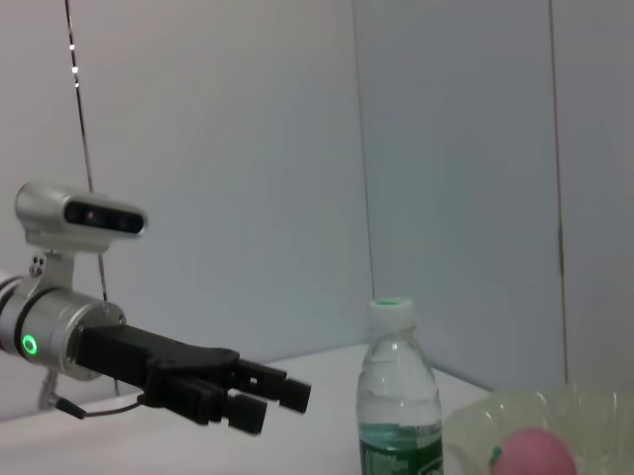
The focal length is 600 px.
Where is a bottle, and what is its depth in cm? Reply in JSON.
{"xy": [397, 390], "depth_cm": 41.3}
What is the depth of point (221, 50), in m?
0.84
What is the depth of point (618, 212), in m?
0.53
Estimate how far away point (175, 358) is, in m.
0.42
